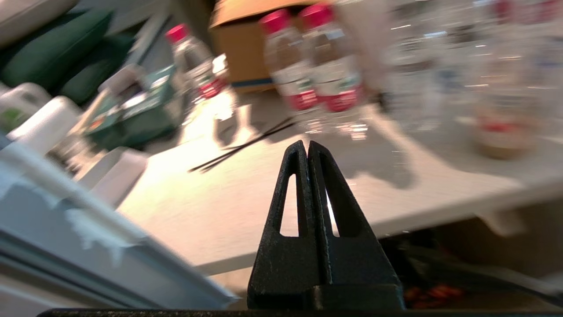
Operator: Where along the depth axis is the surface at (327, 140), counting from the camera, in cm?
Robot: 51.9 centimeters or so.
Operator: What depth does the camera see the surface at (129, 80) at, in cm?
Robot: Depth: 70.0 centimeters.
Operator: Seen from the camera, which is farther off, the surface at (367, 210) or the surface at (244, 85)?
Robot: That's the surface at (244, 85).
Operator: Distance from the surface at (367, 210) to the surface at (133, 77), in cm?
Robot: Straight line: 63.8 centimeters.
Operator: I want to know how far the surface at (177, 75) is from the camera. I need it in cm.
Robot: Somewhere near 70.8 centimeters.
